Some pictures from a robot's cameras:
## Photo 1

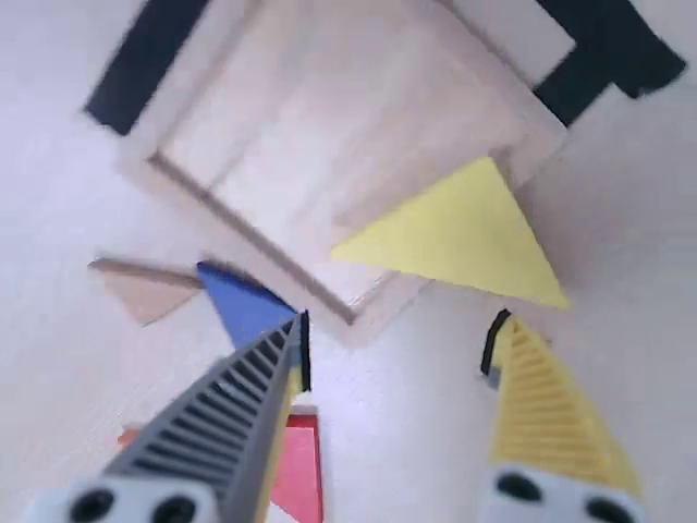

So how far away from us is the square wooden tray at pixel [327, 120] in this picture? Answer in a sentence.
The distance from the camera to the square wooden tray at pixel [327, 120] is 18.2 cm.

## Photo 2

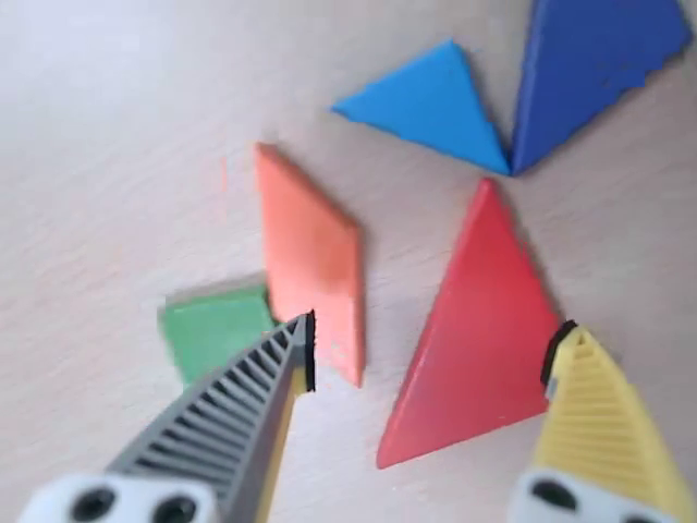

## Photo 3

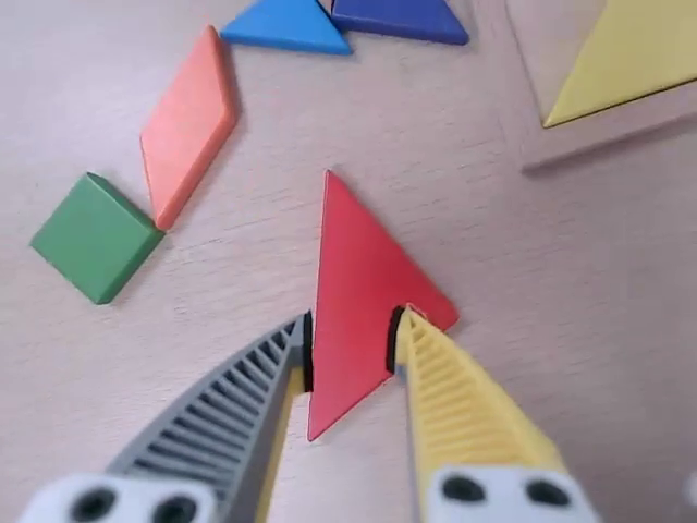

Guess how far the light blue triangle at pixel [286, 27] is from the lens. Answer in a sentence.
Relative to the camera, the light blue triangle at pixel [286, 27] sits at a depth of 17.5 cm.

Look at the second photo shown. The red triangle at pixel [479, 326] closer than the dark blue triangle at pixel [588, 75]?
no

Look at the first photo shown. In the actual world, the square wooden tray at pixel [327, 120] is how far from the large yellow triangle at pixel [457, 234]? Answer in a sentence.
distance from the square wooden tray at pixel [327, 120] to the large yellow triangle at pixel [457, 234] is roughly 6.5 cm

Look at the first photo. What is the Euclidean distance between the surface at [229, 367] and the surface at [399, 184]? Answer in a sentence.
Between the surface at [229, 367] and the surface at [399, 184], the distance is 11.2 cm.

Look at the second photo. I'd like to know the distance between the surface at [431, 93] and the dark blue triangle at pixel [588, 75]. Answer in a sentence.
distance from the surface at [431, 93] to the dark blue triangle at pixel [588, 75] is roughly 3.6 cm

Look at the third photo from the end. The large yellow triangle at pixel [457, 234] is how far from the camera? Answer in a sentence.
The large yellow triangle at pixel [457, 234] sits 18.8 cm from the camera.

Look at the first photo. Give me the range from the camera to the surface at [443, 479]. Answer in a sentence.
Measured from the camera, the surface at [443, 479] is 24.6 cm away.

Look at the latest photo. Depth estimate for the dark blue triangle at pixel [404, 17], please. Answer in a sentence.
The photo places the dark blue triangle at pixel [404, 17] at a depth of 17.0 cm.

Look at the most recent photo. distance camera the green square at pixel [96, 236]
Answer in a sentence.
From the lens, the green square at pixel [96, 236] is about 17.9 cm away.

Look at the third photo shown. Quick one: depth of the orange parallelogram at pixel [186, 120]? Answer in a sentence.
Relative to the camera, the orange parallelogram at pixel [186, 120] sits at a depth of 17.7 cm.

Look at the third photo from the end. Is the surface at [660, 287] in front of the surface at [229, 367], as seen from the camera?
no

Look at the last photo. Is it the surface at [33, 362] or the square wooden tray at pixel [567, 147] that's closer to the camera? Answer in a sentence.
Between the surface at [33, 362] and the square wooden tray at pixel [567, 147], the one that comes first in depth is the square wooden tray at pixel [567, 147].

